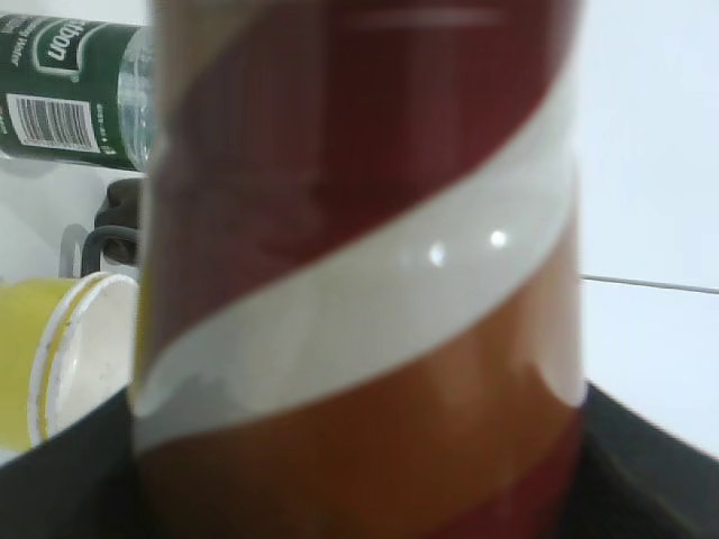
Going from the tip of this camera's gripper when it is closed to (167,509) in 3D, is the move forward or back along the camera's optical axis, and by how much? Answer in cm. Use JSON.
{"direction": "back", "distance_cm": 4.9}

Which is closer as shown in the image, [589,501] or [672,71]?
[589,501]

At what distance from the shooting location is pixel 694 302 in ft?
1.825

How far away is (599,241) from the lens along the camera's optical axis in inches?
21.37

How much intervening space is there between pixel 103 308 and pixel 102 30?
0.105m

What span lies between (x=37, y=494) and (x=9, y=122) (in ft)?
0.619

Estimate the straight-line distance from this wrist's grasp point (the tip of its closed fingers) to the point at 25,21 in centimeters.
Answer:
19.2

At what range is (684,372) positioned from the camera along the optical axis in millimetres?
566

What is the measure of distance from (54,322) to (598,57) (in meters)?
0.500

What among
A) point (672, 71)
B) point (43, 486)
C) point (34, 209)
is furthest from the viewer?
point (672, 71)

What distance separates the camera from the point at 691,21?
0.508 metres

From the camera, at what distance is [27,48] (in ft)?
0.664

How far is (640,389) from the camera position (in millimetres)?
565

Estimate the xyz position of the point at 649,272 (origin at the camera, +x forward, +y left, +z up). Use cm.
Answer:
(55.1, -28.5, -2.3)

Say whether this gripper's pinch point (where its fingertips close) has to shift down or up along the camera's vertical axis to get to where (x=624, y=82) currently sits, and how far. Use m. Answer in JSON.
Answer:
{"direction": "up", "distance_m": 0.180}

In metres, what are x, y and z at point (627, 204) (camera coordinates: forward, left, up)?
(0.537, -0.257, 0.043)

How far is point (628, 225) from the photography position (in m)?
0.541

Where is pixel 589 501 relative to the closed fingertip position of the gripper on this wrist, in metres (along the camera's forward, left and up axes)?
(-0.053, -0.029, -0.005)

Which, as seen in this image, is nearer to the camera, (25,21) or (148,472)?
(148,472)

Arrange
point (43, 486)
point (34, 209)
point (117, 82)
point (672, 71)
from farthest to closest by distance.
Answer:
point (672, 71), point (34, 209), point (117, 82), point (43, 486)

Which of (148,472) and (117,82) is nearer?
(148,472)

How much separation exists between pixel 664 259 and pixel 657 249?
0.013 m

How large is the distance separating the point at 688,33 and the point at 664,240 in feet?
0.636

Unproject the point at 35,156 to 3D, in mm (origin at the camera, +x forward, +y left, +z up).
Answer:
(223, 131, 37)

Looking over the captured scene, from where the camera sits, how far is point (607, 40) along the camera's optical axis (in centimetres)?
50.8

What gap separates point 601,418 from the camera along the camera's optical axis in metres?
0.080

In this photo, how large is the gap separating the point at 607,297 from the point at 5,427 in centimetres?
52.0
